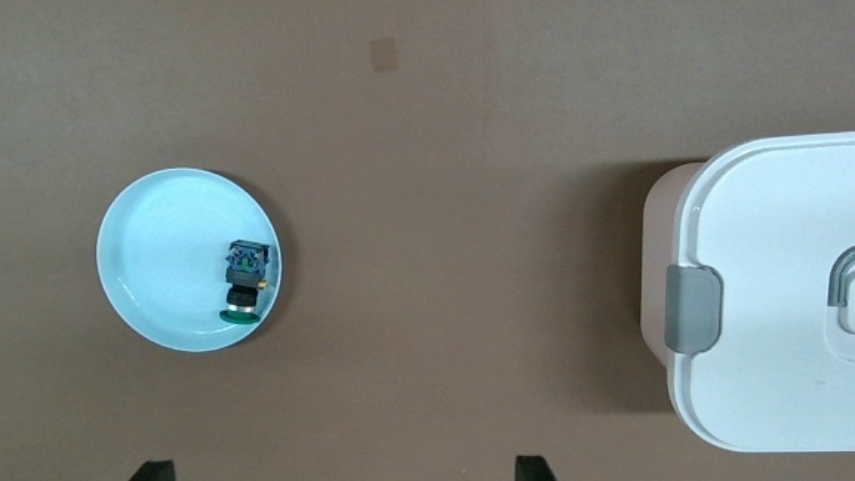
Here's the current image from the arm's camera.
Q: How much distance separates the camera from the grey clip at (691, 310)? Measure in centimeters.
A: Around 41.1 centimeters
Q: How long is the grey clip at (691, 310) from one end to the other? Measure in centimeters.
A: Around 6.6 centimeters
